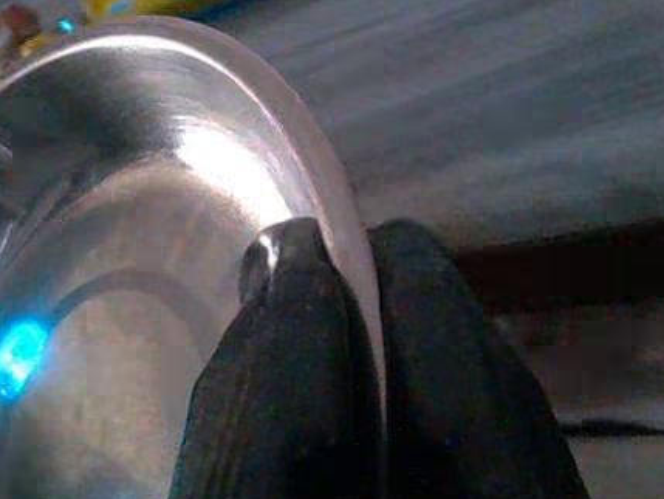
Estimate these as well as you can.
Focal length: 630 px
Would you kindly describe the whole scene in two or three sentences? A pair of black gripper fingers pinches the edge of a shiny, rounded metal dish, which fills much of the left side. A bright blue-cyan glow appears on the dish at the left edge. Behind it is a blurry, greyish streaked surface, with some yellow at the top left and a dark band on the right.
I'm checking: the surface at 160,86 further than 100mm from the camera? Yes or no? yes
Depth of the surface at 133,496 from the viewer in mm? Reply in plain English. The surface at 133,496 appears at a camera distance of 127mm.
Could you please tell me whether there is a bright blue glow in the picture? Yes, there is a bright blue glow at the left edge.
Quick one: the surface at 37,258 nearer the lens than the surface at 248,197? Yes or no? no
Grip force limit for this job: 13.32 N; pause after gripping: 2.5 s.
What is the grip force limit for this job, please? It is 13.32 N.
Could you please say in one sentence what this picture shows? Two dark gripper fingers are holding the rim of a shiny, silver-coloured metal dish.
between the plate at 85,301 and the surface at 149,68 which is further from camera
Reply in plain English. Comparing the surface at 149,68 and the plate at 85,301, the more distant object is the plate at 85,301.
